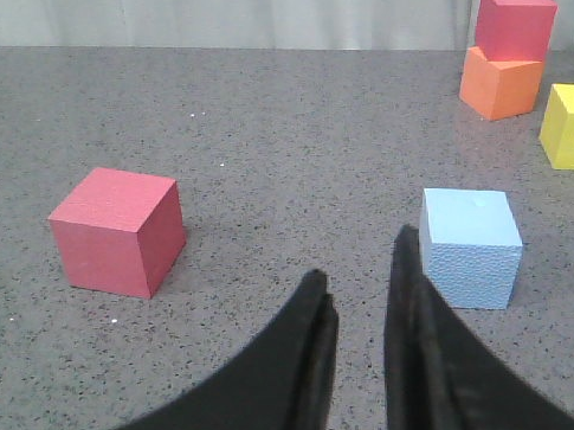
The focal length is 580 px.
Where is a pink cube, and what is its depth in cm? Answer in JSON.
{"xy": [117, 229], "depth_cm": 36.6}
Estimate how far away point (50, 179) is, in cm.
50.8
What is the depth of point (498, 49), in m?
0.602
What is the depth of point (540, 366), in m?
0.370
